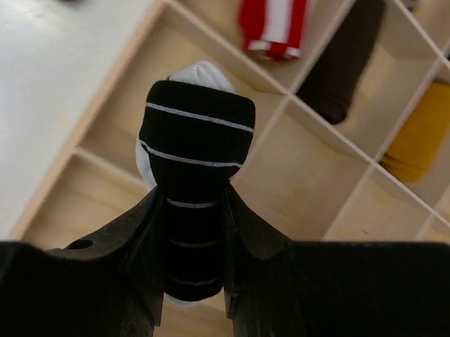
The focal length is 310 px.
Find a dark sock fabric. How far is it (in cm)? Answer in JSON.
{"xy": [327, 90], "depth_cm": 23.6}
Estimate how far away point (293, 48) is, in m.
0.218
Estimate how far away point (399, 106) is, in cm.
26.9
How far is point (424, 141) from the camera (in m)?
0.282
